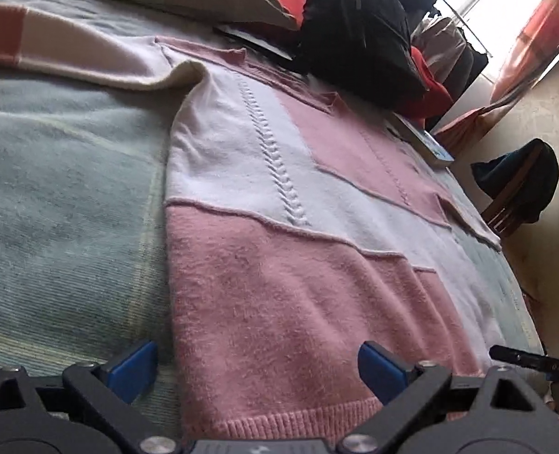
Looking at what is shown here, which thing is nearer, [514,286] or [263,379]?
[263,379]

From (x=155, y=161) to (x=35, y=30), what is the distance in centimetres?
18.7

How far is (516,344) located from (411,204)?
0.308 m

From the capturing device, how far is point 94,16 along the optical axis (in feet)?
1.205

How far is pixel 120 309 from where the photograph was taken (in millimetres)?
140

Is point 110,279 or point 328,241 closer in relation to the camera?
point 110,279

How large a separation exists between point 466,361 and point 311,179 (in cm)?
23.5

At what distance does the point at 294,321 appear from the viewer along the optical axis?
0.188 metres

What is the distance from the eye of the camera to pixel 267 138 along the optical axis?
32.9 cm

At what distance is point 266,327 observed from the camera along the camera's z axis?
17.5 cm

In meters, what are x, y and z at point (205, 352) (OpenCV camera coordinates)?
(-0.033, 0.056, 0.143)

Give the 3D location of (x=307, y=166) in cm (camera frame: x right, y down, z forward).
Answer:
(2.8, -5.9, 33.3)

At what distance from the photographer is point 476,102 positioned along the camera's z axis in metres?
2.022

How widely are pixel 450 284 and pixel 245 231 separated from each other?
28.5 centimetres

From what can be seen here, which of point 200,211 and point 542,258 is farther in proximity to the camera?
point 542,258

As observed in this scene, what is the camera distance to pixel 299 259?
0.232 m

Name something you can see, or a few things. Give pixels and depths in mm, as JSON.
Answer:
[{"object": "bed", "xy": [9, 192], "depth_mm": 138}]

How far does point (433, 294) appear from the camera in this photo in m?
0.325
